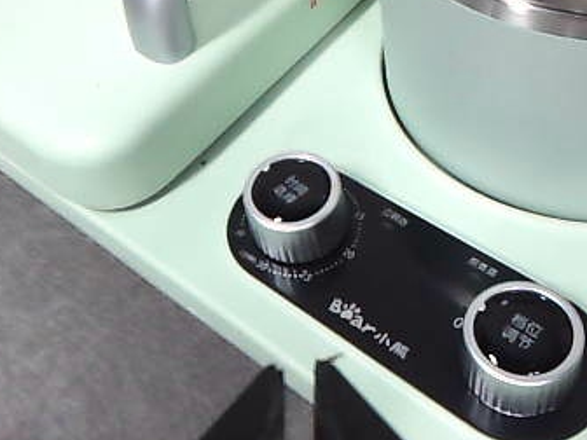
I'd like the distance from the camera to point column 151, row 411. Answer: 306 mm
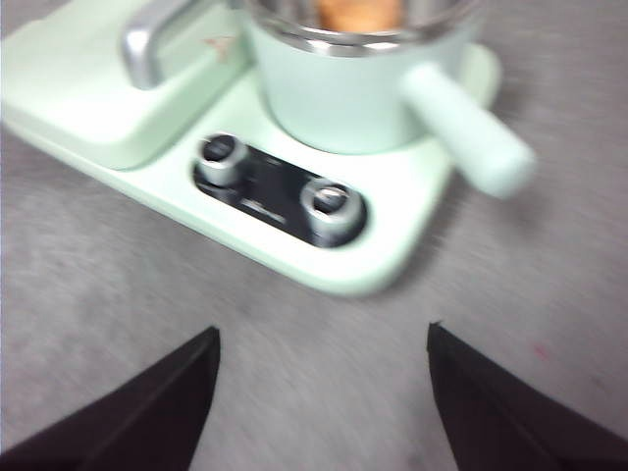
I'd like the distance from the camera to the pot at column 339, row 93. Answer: 270 mm
